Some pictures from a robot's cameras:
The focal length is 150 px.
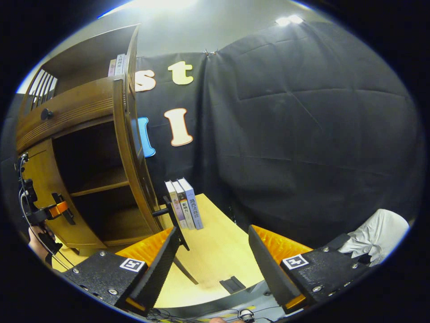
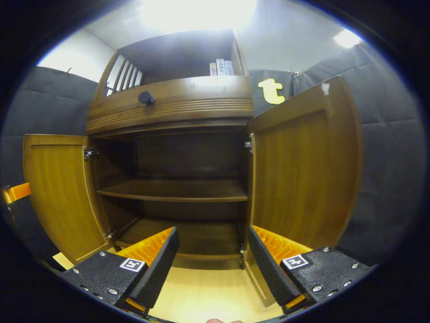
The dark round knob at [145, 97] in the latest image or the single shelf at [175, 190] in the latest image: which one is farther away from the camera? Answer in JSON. {"answer": "single shelf"}
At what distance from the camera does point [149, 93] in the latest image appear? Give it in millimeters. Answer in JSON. {"answer_mm": 286}
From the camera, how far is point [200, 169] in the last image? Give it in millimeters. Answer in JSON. {"answer_mm": 689}
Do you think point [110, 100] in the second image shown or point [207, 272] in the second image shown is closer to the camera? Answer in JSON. {"answer": "point [110, 100] in the second image shown"}
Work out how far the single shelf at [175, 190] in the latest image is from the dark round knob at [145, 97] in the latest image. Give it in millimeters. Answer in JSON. {"answer_mm": 335}
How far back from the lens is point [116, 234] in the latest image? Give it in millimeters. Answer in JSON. {"answer_mm": 423}
